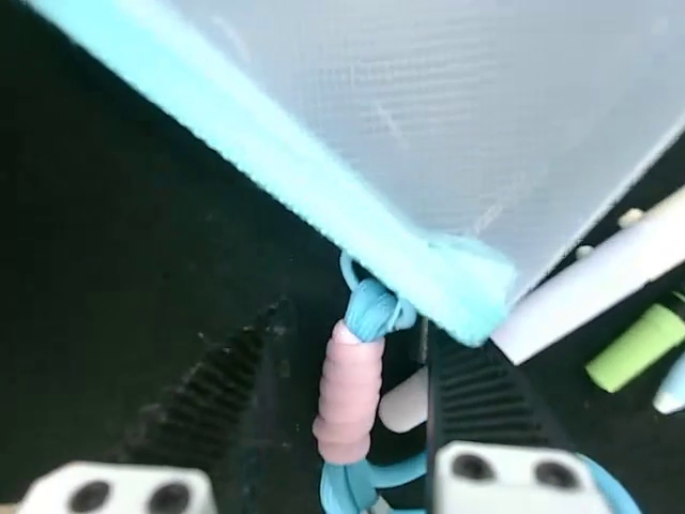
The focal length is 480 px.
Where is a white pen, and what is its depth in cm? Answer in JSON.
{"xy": [599, 290], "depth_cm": 11.3}
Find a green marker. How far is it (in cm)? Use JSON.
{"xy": [637, 347], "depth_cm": 12.7}
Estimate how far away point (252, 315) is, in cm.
12.7
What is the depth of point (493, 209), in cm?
12.0
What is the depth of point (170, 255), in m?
0.120
